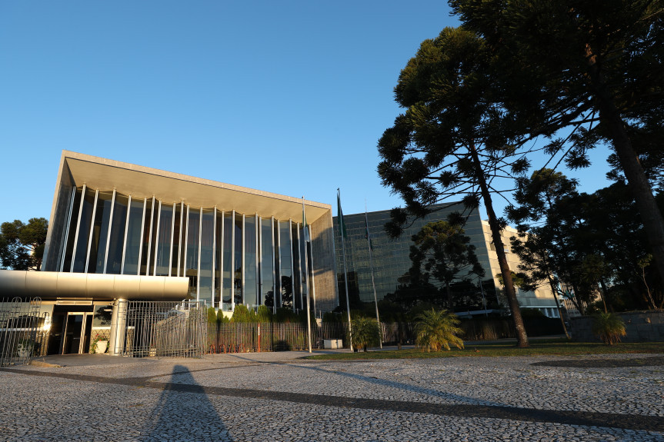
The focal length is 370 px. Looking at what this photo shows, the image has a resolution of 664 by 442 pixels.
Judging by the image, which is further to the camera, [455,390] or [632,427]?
[455,390]

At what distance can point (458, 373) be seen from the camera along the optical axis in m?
7.10

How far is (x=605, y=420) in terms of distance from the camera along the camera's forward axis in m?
3.22

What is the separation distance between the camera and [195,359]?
51.5ft

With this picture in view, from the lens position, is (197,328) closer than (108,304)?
Yes

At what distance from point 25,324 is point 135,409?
2150 centimetres

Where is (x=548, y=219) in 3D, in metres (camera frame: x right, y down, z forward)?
(17.26, -0.12, 29.53)

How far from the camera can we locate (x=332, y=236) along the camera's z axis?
35625mm

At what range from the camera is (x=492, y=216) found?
51.7 ft

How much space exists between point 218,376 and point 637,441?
26.0 feet

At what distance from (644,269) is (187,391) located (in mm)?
27978

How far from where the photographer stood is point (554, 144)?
14023mm

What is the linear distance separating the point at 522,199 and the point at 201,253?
77.2 feet

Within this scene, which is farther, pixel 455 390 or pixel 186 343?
pixel 186 343

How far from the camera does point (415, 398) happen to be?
15.5 feet

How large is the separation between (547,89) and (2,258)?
42352mm

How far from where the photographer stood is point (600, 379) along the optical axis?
5.56 meters

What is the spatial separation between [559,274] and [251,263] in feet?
82.1

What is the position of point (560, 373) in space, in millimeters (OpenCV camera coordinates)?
(3961, 2654, 6410)

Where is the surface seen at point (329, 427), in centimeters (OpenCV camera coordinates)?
(-2, 188, 336)

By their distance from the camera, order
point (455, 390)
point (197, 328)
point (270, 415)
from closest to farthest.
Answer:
point (270, 415)
point (455, 390)
point (197, 328)

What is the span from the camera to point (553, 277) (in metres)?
33.6

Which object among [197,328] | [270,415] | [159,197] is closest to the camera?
[270,415]
